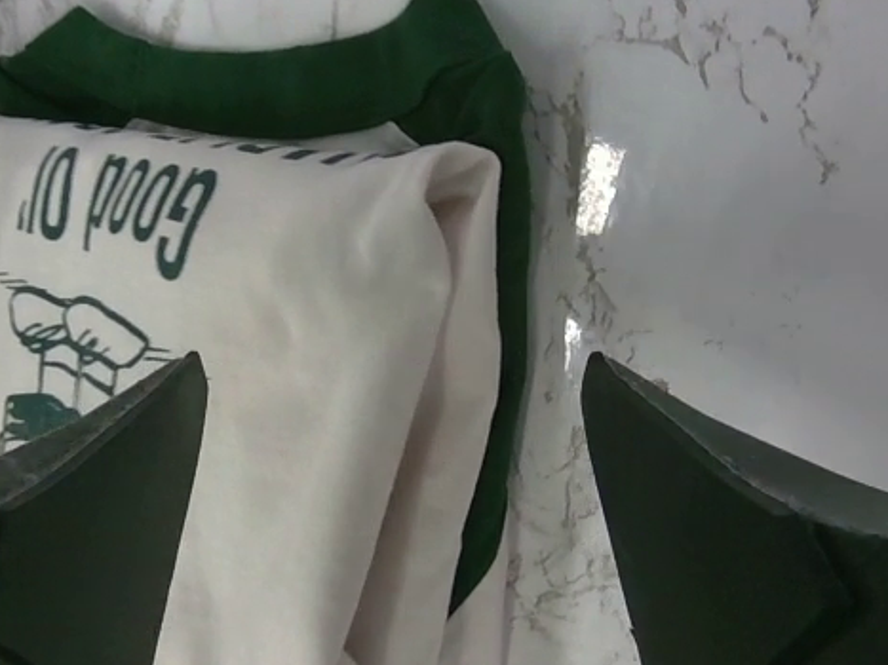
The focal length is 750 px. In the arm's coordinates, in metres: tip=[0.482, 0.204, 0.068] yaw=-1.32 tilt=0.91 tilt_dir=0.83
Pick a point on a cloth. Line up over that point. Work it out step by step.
Cloth: at (326, 274)
Where the gripper would land: (432, 362)
Error right in the image ≈ -0.022 m
Error up in the image ≈ 0.018 m
Image right, in the arm's axes = (cos(yaw), sin(yaw)) = (cos(-1.32), sin(-1.32)) = (0.248, -0.969)
Image up, in the arm's axes = (-sin(yaw), cos(yaw)) = (0.969, 0.248)
Move = error right · image right + error up · image up = -0.022 · (0.248, -0.969) + 0.018 · (0.969, 0.248) = (0.012, 0.026) m
Target = tip + move = (0.482, 0.204) + (0.012, 0.026) = (0.494, 0.230) m
Distance to move = √(0.012² + 0.026²) = 0.029 m
Lined up before the move (within 0.02 m)? 0.029 ≥ 0.02, so no
